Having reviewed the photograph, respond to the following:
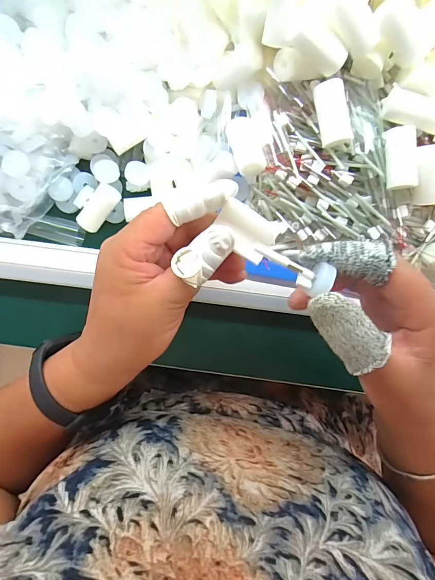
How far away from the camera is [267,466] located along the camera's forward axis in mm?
241

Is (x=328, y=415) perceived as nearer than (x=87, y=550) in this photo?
No

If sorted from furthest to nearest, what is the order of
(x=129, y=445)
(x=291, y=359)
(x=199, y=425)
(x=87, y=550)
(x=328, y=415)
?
(x=328, y=415) → (x=291, y=359) → (x=199, y=425) → (x=129, y=445) → (x=87, y=550)

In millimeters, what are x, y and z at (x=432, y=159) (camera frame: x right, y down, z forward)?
(151, -92, 244)

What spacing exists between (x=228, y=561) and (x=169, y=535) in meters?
0.035

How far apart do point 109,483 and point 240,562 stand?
87mm

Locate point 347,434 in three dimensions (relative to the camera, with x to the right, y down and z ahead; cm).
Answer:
(16.1, 17.9, 42.9)

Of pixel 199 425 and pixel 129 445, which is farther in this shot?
pixel 199 425

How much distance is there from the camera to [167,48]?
0.861 feet

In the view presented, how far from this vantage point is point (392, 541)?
0.213 meters

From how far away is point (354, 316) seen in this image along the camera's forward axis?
184 millimetres

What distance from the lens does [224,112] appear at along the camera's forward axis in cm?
27.9

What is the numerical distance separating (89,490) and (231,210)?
19.2cm

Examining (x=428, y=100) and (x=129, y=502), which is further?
(x=428, y=100)

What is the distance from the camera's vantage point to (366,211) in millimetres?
273

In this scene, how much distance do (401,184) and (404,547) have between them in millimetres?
236

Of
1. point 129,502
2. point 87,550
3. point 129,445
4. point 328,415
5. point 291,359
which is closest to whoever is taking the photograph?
point 87,550

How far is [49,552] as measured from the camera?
6.97 inches

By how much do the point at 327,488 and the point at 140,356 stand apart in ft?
0.509

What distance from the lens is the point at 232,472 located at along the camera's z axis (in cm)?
23.1

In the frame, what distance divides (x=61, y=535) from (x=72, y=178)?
26.1 centimetres

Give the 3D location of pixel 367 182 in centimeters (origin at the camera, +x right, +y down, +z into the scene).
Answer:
(11.8, -8.4, 27.2)

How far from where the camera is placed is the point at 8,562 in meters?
0.173
